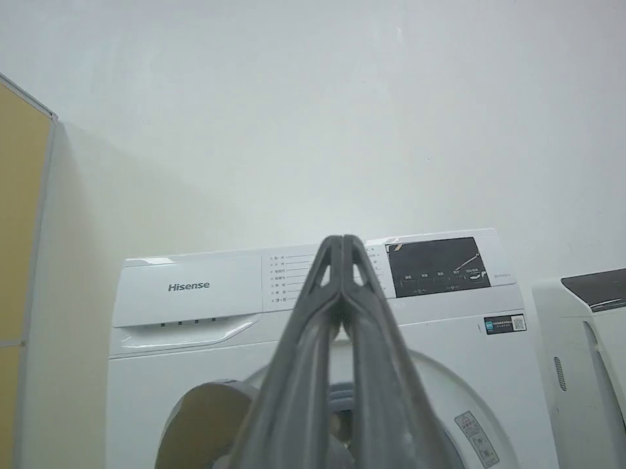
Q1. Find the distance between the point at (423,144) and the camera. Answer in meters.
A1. about 0.990 m

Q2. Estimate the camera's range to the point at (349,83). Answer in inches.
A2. about 41.0 in

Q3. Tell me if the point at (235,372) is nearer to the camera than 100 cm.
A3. yes

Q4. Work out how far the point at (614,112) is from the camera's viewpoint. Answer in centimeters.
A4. about 96.2 cm

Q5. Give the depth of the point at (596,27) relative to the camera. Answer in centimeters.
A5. about 101.4 cm

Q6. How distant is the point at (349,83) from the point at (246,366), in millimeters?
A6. about 928 mm

